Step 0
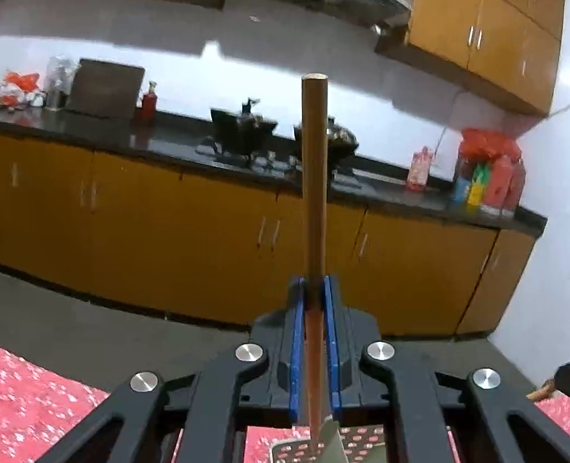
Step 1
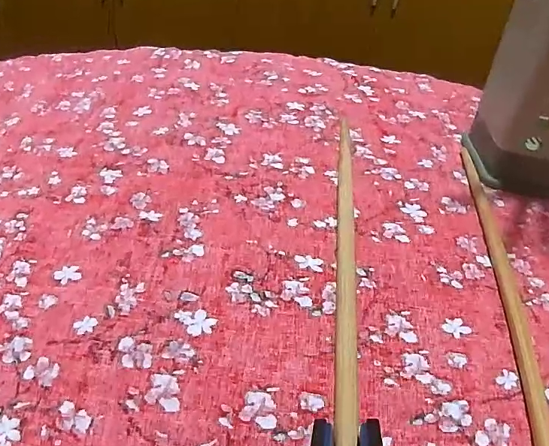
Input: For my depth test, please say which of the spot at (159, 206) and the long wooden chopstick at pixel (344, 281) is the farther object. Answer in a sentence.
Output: In terms of distance to the camera, between the spot at (159, 206) and the long wooden chopstick at pixel (344, 281) the larger belongs to the spot at (159, 206).
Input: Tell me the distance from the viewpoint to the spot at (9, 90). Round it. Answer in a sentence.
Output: Measured from the camera, the spot at (9, 90) is 1 ft away.
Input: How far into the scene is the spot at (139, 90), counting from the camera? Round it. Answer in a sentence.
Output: From the look of it, the spot at (139, 90) is 1 ft from the camera.
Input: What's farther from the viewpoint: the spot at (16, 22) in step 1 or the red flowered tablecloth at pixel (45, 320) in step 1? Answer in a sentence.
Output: Of the spot at (16, 22) in step 1 and the red flowered tablecloth at pixel (45, 320) in step 1, the more distant from the viewpoint is the spot at (16, 22) in step 1.
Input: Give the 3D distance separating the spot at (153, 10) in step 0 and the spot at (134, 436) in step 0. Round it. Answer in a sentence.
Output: Going straight from the spot at (153, 10) in step 0 to the spot at (134, 436) in step 0 covers 7 ft.
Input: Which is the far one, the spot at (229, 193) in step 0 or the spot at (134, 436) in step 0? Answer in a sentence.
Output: Of the spot at (229, 193) in step 0 and the spot at (134, 436) in step 0, the camera is farther from the spot at (229, 193) in step 0.
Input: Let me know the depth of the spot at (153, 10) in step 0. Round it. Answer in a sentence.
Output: The camera sees the spot at (153, 10) in step 0 at a depth of 5 ft.
